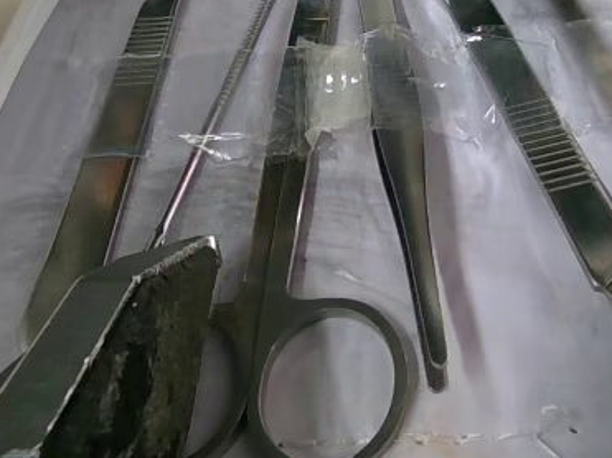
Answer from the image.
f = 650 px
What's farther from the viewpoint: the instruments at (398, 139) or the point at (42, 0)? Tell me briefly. That would be the point at (42, 0).
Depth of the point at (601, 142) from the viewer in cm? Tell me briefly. 10.8 centimeters from the camera.
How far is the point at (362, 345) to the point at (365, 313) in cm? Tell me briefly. Around 0.4 centimeters.
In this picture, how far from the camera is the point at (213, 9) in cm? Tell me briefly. That's 14.9 centimeters.
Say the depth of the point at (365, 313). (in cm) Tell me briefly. About 9.3 centimeters from the camera.
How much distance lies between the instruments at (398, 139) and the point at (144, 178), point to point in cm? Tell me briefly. Somewhere around 4.6 centimeters.
